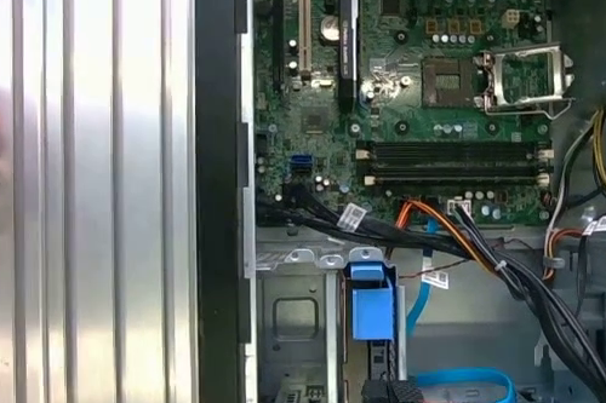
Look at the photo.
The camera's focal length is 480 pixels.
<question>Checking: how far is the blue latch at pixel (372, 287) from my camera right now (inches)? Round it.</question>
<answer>Approx. 10 inches</answer>
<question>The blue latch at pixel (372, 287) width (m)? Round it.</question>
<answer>Approx. 0.02 meters</answer>
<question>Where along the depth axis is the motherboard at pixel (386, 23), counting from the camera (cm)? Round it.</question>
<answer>Approx. 39 centimeters</answer>
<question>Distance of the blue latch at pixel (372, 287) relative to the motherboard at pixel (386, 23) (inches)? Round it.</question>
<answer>Approx. 10 inches</answer>
